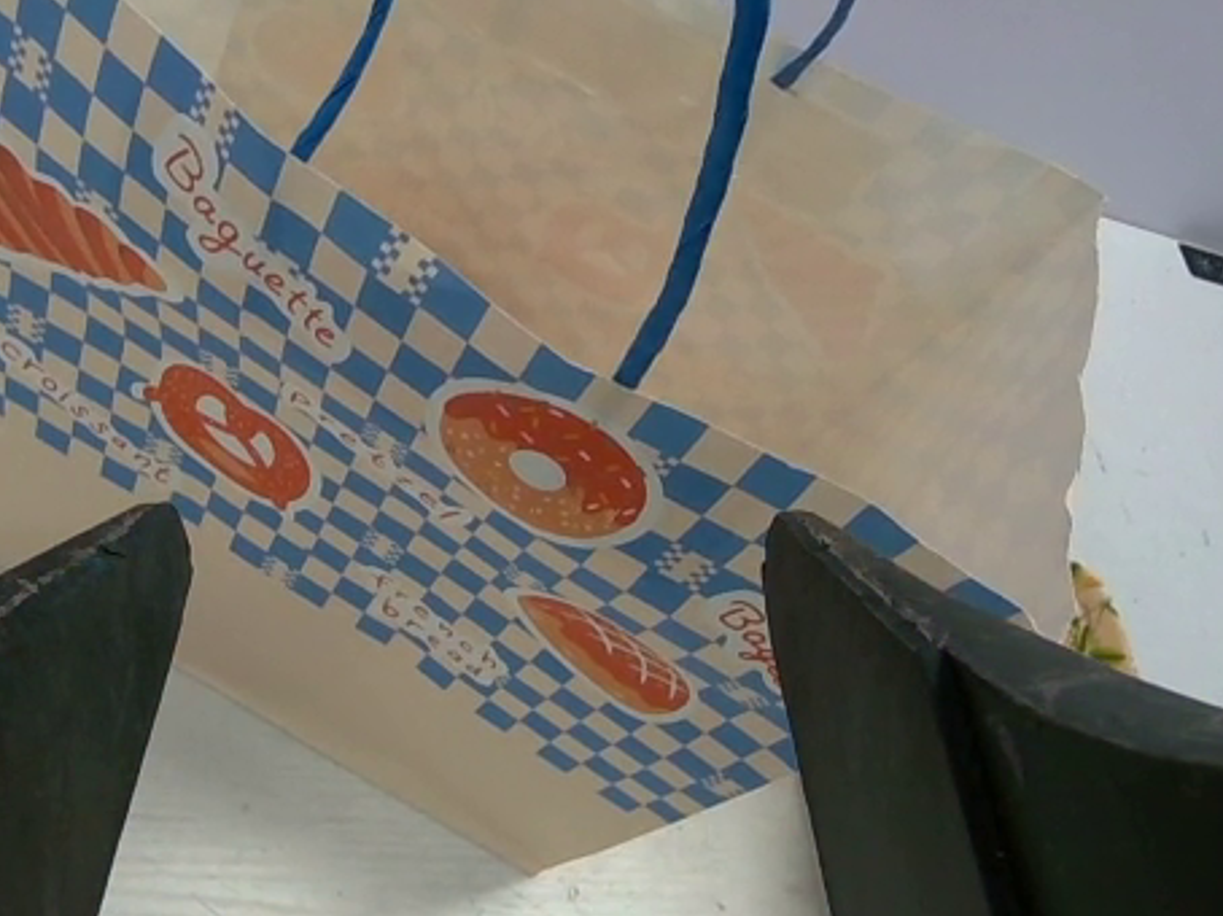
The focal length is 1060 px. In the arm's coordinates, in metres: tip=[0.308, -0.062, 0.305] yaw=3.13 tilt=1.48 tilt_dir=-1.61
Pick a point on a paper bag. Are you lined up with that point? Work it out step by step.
Paper bag: at (478, 553)
Spot straight below the gripper: (202, 884)
Error right in the picture: about 0.034 m
Error up in the picture: about 0.048 m
Picture right, in the arm's axes = (cos(yaw), sin(yaw)) = (cos(3.13), sin(3.13)) = (-1.000, 0.012)
Picture up, in the arm's axes = (-sin(yaw), cos(yaw)) = (-0.012, -1.000)
Move = error right * picture right + error up * picture up = 0.034 * (-1.000, 0.012) + 0.048 * (-0.012, -1.000) = (-0.035, -0.048) m
New position = tip + move = (0.308, -0.062) + (-0.035, -0.048) = (0.273, -0.110) m
Distance to move = sqrt((-0.035)^2 + (-0.048)^2) = 0.059 m
Lined up (within 0.02 m)? 0.059 >= 0.02, so no
